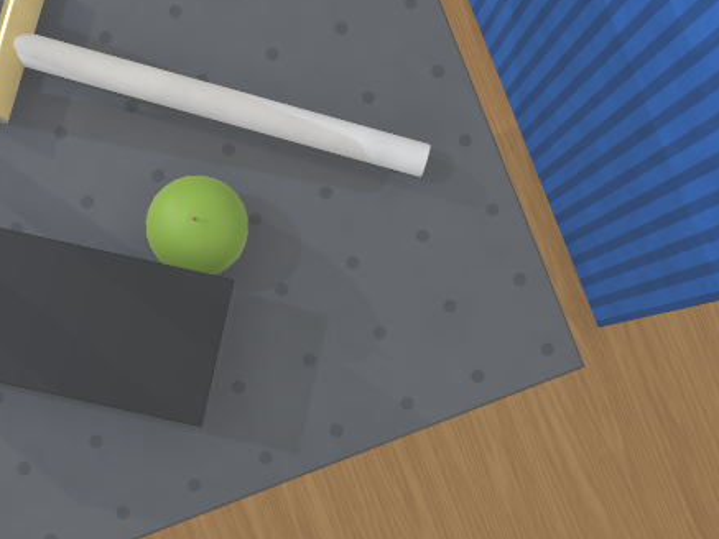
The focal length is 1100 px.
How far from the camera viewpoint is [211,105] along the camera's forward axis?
79.9 cm

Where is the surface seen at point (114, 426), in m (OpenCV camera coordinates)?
(-0.180, 0.115, 0.787)

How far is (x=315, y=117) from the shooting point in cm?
80.6

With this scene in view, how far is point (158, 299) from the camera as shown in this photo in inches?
28.45

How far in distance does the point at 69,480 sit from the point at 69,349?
123 mm

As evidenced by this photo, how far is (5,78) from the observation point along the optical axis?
78.7 centimetres

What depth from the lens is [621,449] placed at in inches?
61.18

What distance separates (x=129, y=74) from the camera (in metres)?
0.80

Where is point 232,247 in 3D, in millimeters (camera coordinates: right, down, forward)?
(-88, -15, 760)

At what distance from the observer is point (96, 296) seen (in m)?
0.72

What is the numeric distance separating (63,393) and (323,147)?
0.26 meters

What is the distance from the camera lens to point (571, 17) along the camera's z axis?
1284mm
